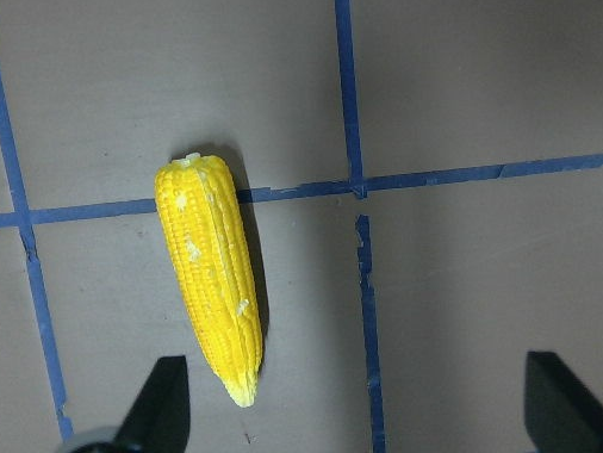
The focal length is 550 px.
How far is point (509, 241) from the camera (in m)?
0.407
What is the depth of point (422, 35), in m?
0.375
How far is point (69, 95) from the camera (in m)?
0.375
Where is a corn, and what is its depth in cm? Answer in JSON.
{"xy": [196, 202], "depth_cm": 34.2}
